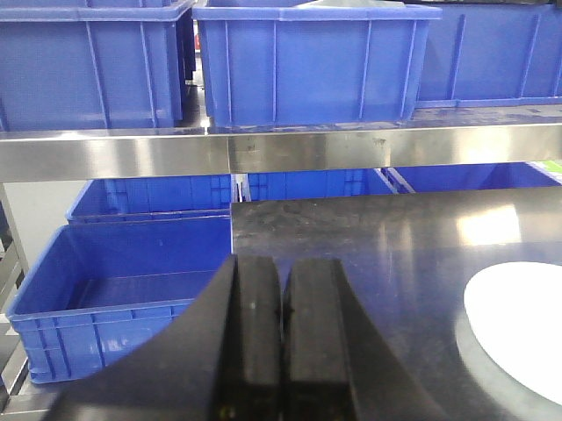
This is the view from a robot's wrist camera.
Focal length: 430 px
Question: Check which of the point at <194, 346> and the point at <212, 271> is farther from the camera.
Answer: The point at <212, 271>, I'd say.

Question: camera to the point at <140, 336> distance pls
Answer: Its depth is about 82.3 centimetres.

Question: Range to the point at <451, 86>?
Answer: Somewhere near 76.3 centimetres.

